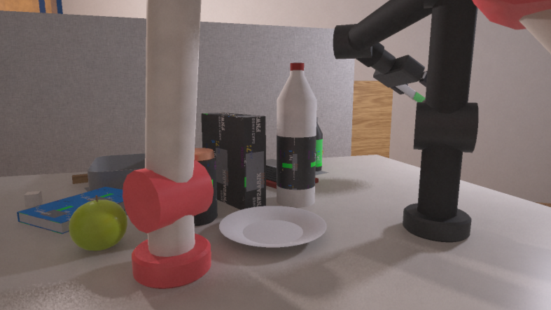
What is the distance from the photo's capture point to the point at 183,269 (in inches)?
17.20

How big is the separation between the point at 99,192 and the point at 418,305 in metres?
0.692

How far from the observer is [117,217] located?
53.2cm

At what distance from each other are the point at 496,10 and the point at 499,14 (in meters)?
0.012

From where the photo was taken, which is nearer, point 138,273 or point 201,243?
point 138,273

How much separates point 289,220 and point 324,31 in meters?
1.056

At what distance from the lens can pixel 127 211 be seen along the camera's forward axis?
452 mm

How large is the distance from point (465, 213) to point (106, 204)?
61.2 centimetres

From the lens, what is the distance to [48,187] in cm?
90.3

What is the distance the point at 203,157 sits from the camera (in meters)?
0.623

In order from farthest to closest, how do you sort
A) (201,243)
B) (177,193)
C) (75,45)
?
1. (75,45)
2. (201,243)
3. (177,193)

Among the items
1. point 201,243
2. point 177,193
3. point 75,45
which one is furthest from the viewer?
point 75,45

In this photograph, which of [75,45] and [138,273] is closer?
[138,273]

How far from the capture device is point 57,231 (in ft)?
2.004

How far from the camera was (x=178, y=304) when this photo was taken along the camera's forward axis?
1.330ft

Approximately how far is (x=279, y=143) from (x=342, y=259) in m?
0.308

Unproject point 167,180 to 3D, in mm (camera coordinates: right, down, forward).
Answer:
(-136, 33, 426)

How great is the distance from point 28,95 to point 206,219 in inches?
38.64

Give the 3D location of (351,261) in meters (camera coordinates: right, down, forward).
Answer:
(0.113, 0.159, 0.511)

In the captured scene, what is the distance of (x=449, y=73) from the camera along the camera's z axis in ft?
1.783

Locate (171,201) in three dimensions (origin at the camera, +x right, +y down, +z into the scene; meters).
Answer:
(-0.129, 0.057, 0.421)

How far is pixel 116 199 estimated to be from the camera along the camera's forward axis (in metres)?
0.730
